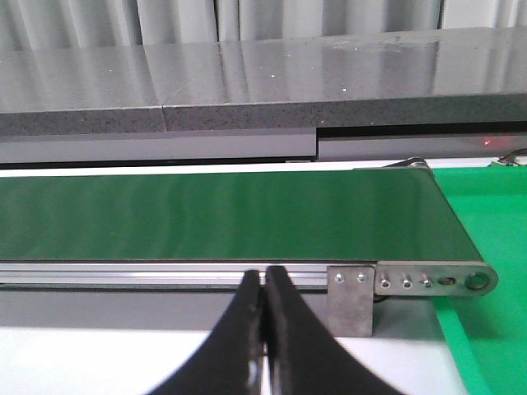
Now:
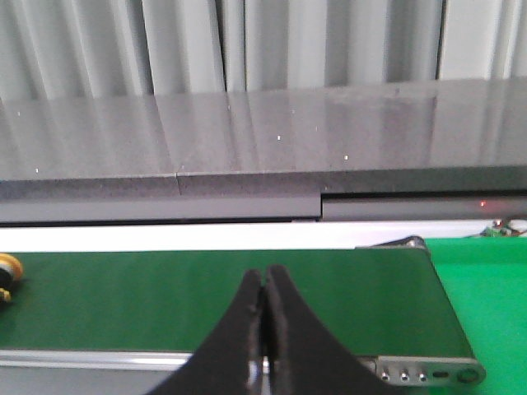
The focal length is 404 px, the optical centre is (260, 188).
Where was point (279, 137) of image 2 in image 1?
[273, 76]
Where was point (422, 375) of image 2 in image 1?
[426, 281]
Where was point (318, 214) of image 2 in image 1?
[313, 153]
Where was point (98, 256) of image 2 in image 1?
[75, 180]
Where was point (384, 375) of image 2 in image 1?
[384, 282]
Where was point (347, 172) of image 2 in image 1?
[345, 102]
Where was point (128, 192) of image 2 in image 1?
[111, 126]
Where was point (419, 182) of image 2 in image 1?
[422, 113]
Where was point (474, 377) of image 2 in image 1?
[485, 283]
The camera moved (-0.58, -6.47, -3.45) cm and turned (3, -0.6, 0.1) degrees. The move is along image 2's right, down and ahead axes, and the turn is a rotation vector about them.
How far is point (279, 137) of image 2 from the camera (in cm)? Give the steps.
Same point in image 1: (273, 76)
Lens distortion: small
Without the rotation = (273, 76) rotated by (-3, 0.6, -0.1) degrees = (277, 98)
Disparity in y = 98 − 137 = -39 px
Pixels from centre = 98 − 188 = -90 px
Depth = (focal length × move down − pixels from centre × move ahead) / disparity = (404 × (-6.47) − (-90) × (-3.45)) / (-39) = (-2613.88 − 310.5) / (-39) = -2924.38 / (-39) = 75.0 cm
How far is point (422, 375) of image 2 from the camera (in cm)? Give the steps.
Same point in image 1: (426, 281)
Lens distortion: small
Without the rotation = (426, 281) rotated by (-3, 0.6, -0.1) degrees = (433, 304)
Disparity in y = 304 − 375 = -71 px
Pixels from centre = 304 − 188 = 116 px
Depth = (focal length × move down − pixels from centre × move ahead) / disparity = (404 × (-6.47) − 116 × (-3.45)) / (-71) = (-2613.88 − (-400.2)) / (-71) = -2213.68 / (-71) = 31.2 cm
